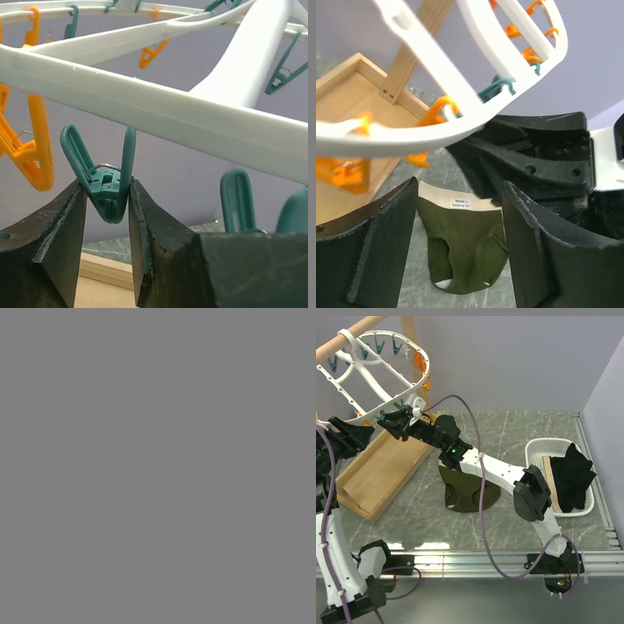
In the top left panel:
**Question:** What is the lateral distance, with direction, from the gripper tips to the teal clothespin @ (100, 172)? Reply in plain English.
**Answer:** From here, 0.002 m left.

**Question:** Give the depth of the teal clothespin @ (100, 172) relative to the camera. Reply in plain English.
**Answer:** The teal clothespin @ (100, 172) sits about 0.135 m away.

